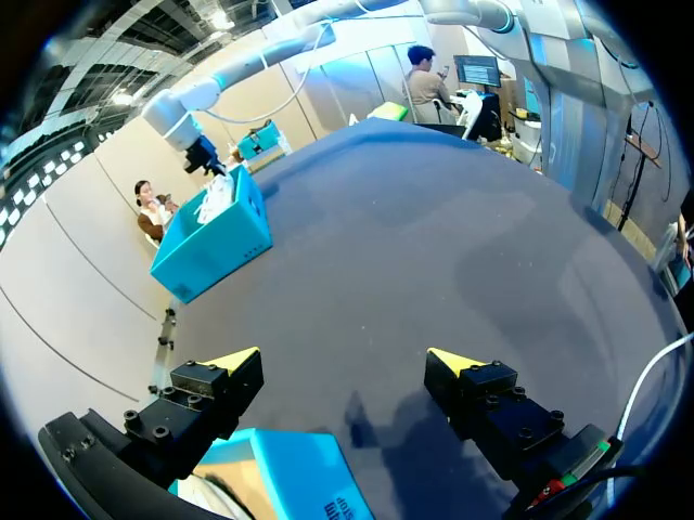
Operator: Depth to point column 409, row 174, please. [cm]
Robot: It's roughly 51.9 cm from the lens.
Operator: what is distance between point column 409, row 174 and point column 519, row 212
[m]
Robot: roughly 0.282 m
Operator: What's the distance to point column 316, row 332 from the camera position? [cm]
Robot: Around 33.1 cm.
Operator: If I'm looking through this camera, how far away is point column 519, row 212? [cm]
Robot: Maybe 33.1 cm.
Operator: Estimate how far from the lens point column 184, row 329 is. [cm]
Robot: Approximately 43.8 cm.
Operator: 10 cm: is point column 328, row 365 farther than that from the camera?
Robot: yes
